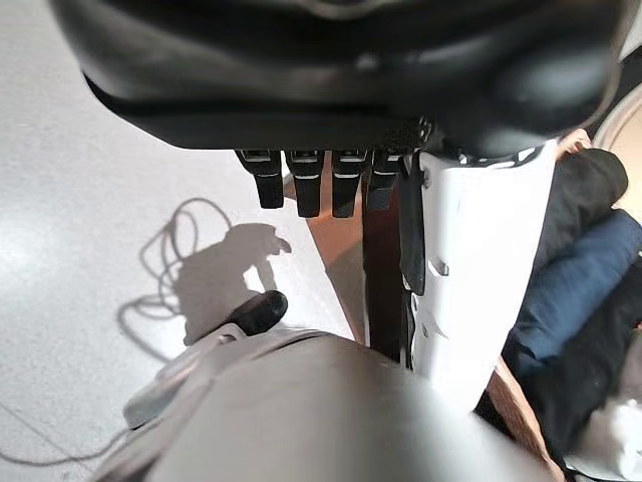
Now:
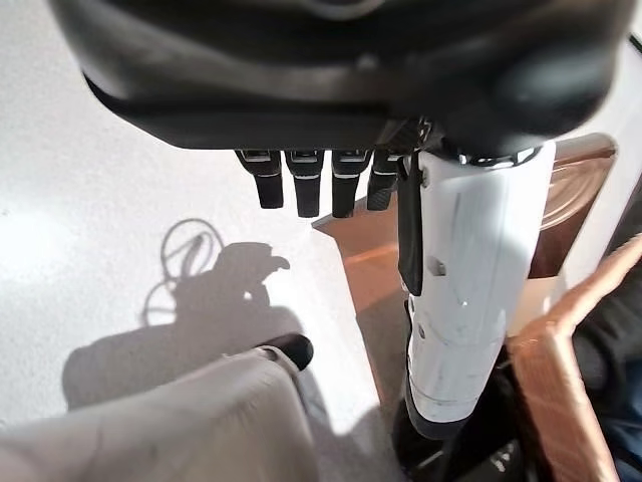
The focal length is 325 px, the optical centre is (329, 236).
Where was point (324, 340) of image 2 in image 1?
[298, 293]
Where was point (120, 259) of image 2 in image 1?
[91, 252]
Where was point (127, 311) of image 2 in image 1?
[109, 298]
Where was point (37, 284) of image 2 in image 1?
[17, 288]
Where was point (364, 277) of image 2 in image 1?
[327, 232]
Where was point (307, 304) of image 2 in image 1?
[277, 265]
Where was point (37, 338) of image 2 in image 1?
[30, 336]
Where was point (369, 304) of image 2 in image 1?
[336, 256]
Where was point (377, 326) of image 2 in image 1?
[345, 275]
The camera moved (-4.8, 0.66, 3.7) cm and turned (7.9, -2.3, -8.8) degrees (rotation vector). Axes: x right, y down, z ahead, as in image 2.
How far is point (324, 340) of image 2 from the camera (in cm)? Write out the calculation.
In image 1: (298, 293)
Lens distortion: small
With the camera's turn undone = (298, 293) rotated by (-7.9, 2.3, 8.8) degrees = (298, 336)
Shift in x = 298 − 324 = -26 px
Pixels from centre = 298 − 329 = -31 px
Depth = (focal length × move right − pixels from centre × move ahead) / shift = (325 × (-4.8) − (-31) × 3.7) / (-26) = (-1560 − (-114.7)) / (-26) = -1445.3 / (-26) = 55.6 cm
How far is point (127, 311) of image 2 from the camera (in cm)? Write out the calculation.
In image 1: (109, 298)
Lens distortion: small
With the camera's turn undone = (109, 298) rotated by (-7.9, 2.3, 8.8) degrees = (111, 309)
Shift in x = 111 − 127 = -16 px
Pixels from centre = 111 − 329 = -218 px
Depth = (focal length × move right − pixels from centre × move ahead) / shift = (325 × (-4.8) − (-218) × 3.7) / (-16) = (-1560 − (-806.6)) / (-16) = -753.4 / (-16) = 47.1 cm
